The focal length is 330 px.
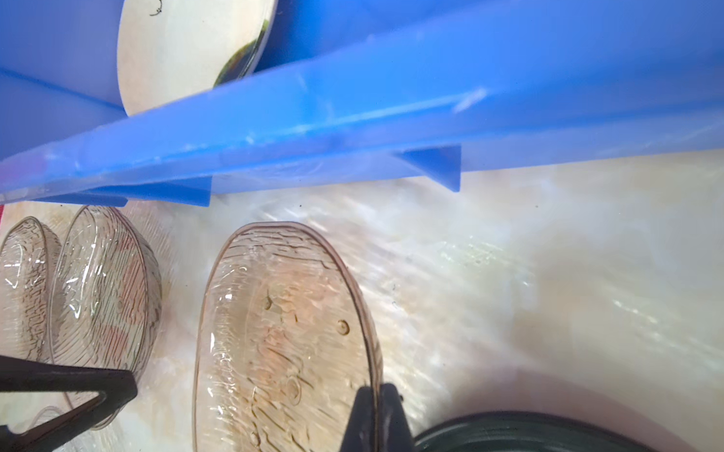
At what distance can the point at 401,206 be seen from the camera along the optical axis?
0.148 m

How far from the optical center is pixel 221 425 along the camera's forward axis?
7.34 inches

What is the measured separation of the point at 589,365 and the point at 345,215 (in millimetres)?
112

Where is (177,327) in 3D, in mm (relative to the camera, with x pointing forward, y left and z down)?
(229, 125, 65)

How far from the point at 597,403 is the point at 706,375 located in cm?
3.0

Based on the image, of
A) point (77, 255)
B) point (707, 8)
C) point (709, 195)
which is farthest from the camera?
point (77, 255)

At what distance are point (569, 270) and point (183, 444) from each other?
0.244 meters

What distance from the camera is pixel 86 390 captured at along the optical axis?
0.562ft

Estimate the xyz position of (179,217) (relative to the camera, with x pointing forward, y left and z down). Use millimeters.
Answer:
(238, 130, -6)

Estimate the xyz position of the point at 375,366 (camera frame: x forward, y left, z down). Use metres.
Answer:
(0.145, -0.006, 0.058)

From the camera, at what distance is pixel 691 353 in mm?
95

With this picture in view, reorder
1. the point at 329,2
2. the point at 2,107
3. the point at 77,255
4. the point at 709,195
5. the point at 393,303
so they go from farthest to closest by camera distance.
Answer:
the point at 77,255 → the point at 2,107 → the point at 329,2 → the point at 393,303 → the point at 709,195

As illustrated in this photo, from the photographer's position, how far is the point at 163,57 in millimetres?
234

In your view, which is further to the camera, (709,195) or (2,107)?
(2,107)

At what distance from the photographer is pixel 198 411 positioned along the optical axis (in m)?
0.200

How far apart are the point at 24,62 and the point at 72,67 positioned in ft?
0.075

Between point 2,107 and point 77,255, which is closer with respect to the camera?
point 2,107

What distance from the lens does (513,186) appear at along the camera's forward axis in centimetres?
12.3

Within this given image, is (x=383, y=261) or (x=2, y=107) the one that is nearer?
(x=383, y=261)

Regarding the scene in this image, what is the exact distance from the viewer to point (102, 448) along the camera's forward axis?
26.9cm

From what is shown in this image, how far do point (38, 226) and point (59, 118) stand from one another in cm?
18.5

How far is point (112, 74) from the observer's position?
0.238 metres

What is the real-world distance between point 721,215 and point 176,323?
0.916ft
